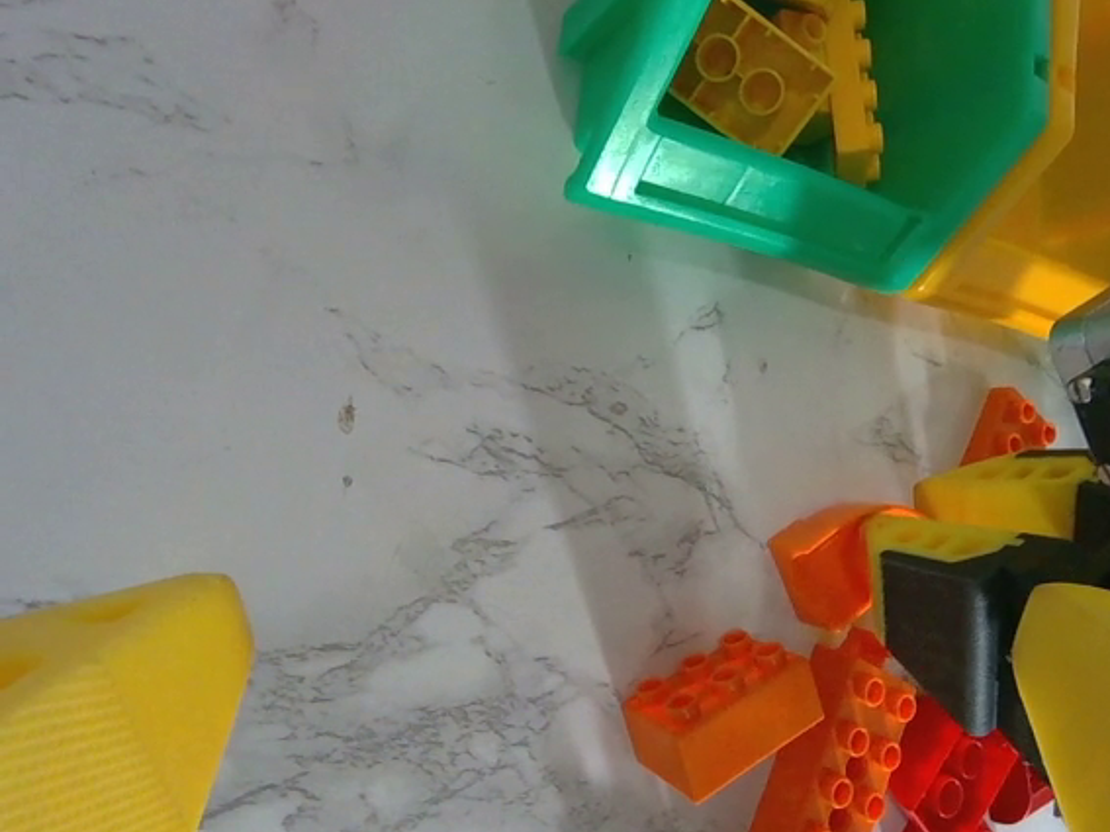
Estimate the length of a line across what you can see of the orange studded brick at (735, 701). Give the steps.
Real span ~ 5.5 cm
Edges: (641, 760), (806, 658)
Apparent span = sqrt((806 - 641)**2 + (760 - 658)**2) = 194 px
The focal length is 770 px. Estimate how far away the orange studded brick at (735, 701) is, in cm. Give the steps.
Distance = focal length * real span / apparent span = 770 * 5.5 / 194 = 21.8 cm
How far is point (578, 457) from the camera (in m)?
0.23
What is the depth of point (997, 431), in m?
0.30
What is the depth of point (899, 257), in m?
0.24
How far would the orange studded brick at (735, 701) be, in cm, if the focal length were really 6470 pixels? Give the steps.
Distance = focal length * real span / apparent span = 6470 * 5.5 / 194 = 183.4 cm
